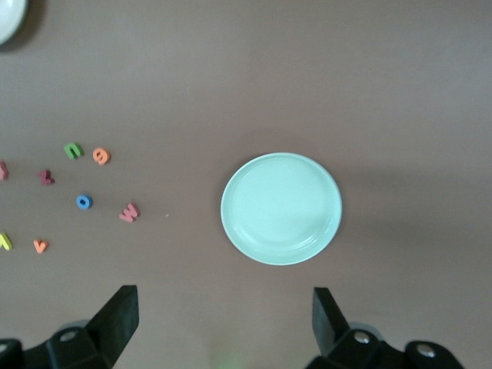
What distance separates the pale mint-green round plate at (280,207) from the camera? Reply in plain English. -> Along the camera's viewing axis, the pale mint-green round plate at (280,207) is 51.1 centimeters out.
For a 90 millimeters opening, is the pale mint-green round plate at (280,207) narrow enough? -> No.
